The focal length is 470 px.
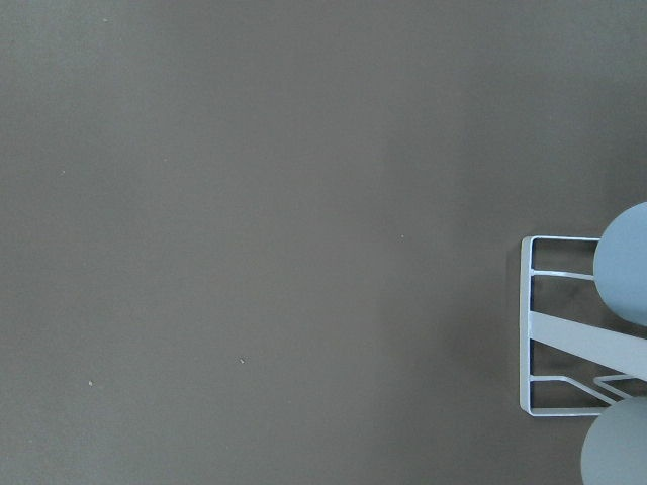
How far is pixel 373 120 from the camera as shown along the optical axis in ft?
1.17

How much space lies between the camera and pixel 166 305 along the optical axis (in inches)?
13.61

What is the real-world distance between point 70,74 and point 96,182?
0.08 m

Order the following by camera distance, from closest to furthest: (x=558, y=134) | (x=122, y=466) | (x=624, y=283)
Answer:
(x=624, y=283), (x=122, y=466), (x=558, y=134)

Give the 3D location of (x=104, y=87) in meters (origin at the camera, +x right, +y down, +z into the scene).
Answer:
(-0.163, -0.117, 0.348)

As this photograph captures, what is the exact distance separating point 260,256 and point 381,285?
94mm

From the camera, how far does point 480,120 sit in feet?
1.19

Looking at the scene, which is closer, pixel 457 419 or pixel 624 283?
pixel 624 283

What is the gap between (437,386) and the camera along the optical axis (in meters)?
0.35

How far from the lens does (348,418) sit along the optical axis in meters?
0.35

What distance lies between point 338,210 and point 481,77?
5.99 inches

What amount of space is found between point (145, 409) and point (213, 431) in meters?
0.05

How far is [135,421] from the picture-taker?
1.122 feet

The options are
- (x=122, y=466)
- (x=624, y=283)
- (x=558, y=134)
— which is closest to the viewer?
(x=624, y=283)

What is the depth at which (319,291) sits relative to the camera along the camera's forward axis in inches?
13.84

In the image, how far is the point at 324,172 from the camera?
1.163 ft

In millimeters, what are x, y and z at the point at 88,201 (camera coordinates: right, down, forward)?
(-173, -32, 345)

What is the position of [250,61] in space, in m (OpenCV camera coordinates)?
(-0.056, -0.139, 0.354)

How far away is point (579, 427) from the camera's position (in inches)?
14.01

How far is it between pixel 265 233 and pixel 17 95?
209 mm

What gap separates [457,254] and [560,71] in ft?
0.54

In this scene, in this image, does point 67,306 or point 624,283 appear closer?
point 624,283
